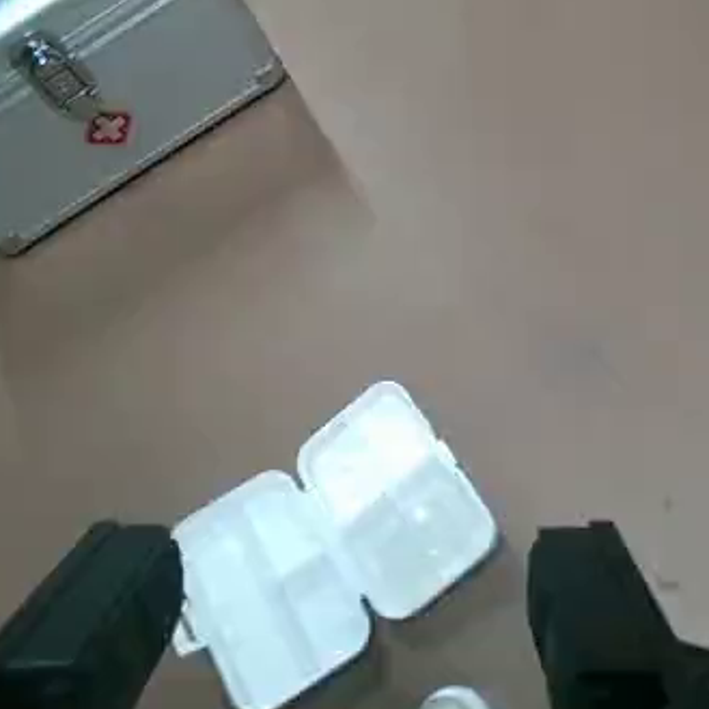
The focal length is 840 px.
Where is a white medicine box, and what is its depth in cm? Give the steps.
Location: (386, 524)
Edges: (198, 639), (453, 458)
Apparent span = sqrt((453 - 198)^2 + (639 - 458)^2) = 313 px
Actual span ≈ 15.5 cm
Depth = focal length * actual span / apparent span = 840 * 15.5 / 313 = 41.6 cm
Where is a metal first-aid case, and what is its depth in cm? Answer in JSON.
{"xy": [54, 33], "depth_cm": 49.6}
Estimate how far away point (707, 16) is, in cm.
54.0
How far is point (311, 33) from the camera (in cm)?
63.4
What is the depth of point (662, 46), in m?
0.538
